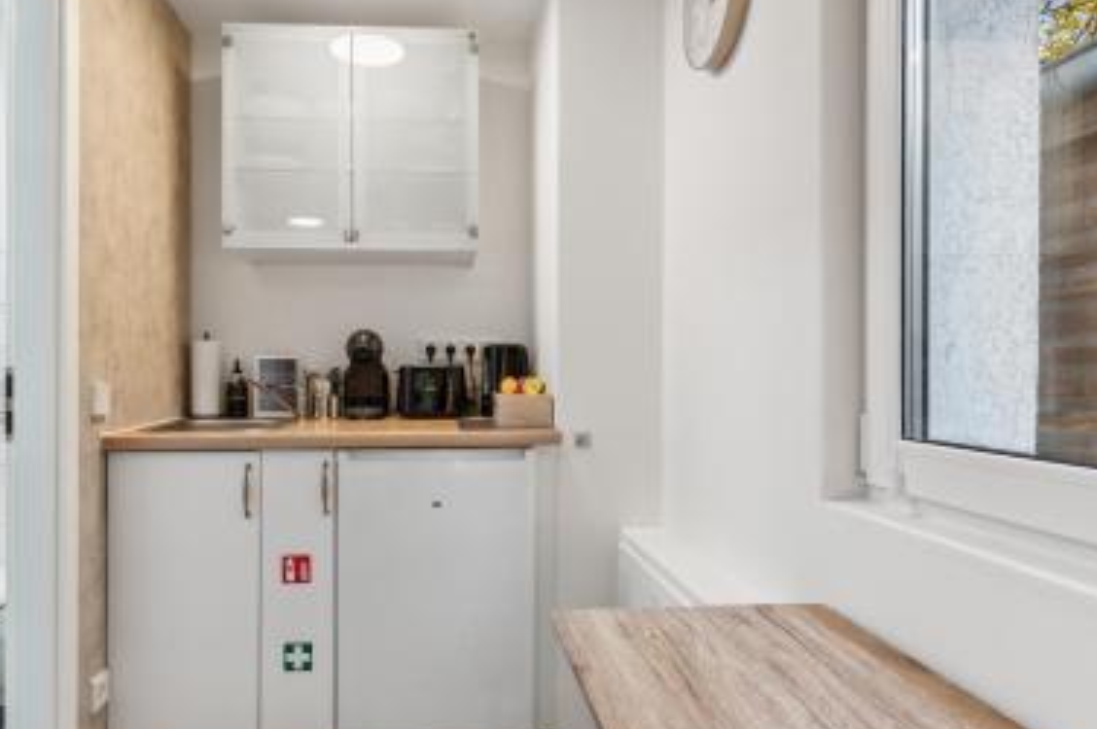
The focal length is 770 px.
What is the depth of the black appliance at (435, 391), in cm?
272.7
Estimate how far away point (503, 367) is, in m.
2.742
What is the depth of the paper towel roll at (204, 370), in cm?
269.9
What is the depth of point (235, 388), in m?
2.754
